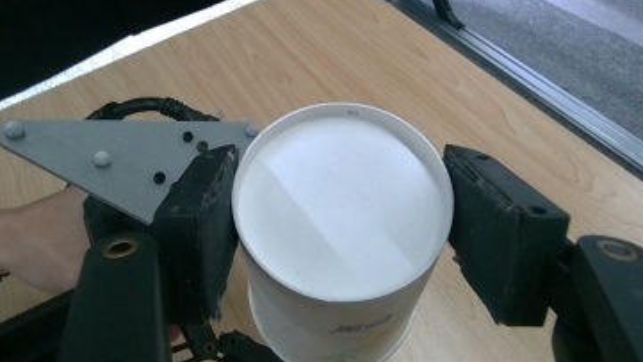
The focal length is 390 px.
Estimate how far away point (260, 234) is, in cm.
8.4
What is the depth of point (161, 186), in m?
0.139
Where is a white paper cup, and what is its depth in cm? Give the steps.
Pixel: (344, 193)
Edges: (239, 234), (446, 234)
Size in pixels = 446 - 239 = 207 px
True size ≈ 4.5 cm
Depth = focal length · true size / size in pixels = 390 · 4.5 / 207 = 8.5 cm
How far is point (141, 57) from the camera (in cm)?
50.5
